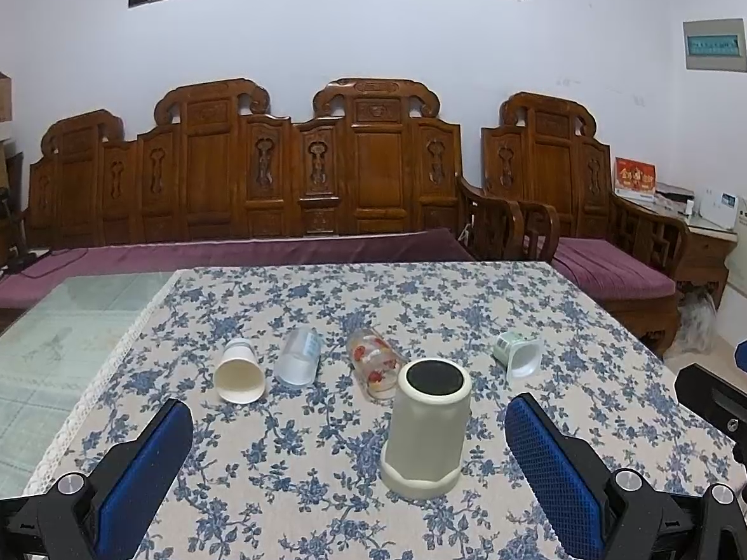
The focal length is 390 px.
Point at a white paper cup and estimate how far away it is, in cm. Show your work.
Pixel: (238, 380)
Opposite edges: (224, 346), (249, 403)
Size in the image = sqrt((249 - 224)**2 + (403 - 346)**2) = 62 px
Physical size ~ 8.4 cm
Depth = focal length * physical size / size in the image = 390 * 8.4 / 62 = 52.8 cm
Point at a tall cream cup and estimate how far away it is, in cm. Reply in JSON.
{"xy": [427, 430], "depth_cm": 32.6}
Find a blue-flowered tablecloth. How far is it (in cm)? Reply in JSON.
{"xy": [326, 557], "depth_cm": 30.0}
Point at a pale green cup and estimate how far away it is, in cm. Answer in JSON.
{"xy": [518, 353], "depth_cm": 53.1}
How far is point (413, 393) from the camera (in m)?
0.33
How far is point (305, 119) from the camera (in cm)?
151.5
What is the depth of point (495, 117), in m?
1.52
